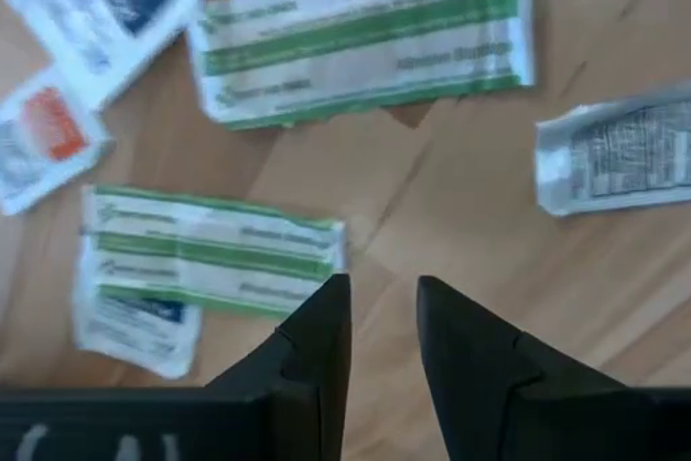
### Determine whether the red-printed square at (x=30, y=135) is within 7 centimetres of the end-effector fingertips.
No

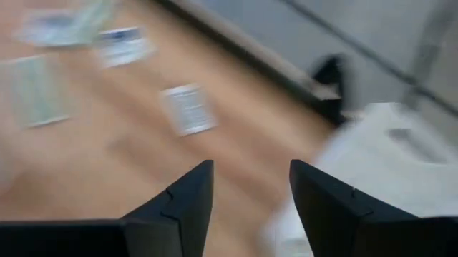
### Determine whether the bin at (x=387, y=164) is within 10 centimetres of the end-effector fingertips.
No

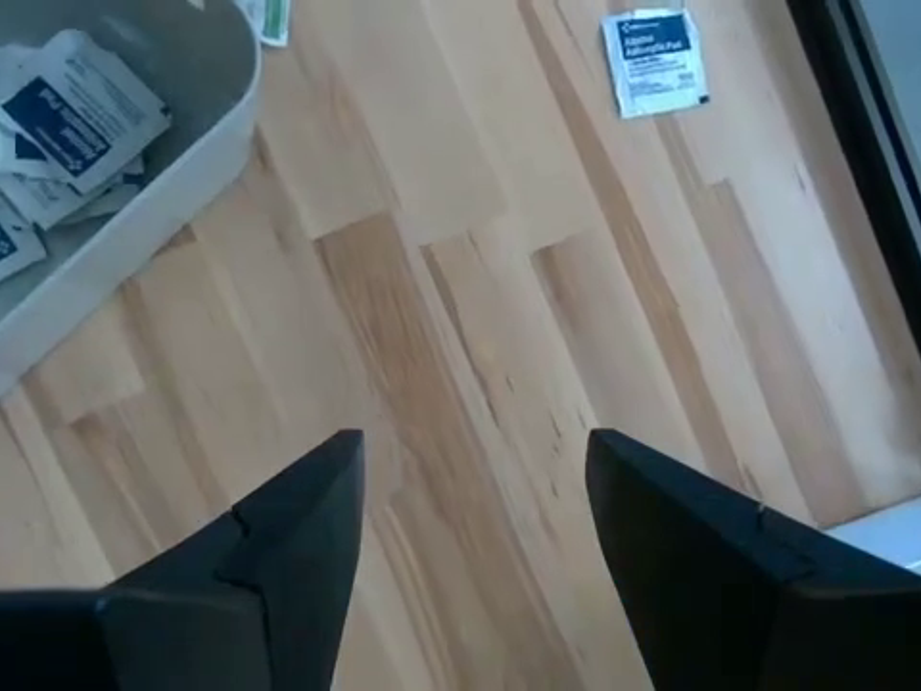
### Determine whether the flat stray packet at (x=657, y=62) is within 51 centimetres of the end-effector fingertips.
Yes

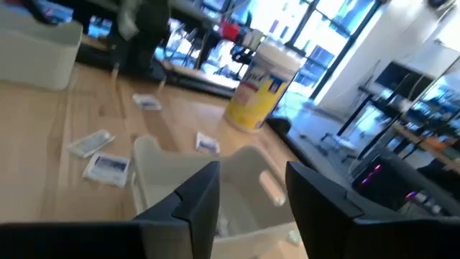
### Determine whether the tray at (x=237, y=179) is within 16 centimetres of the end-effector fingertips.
No

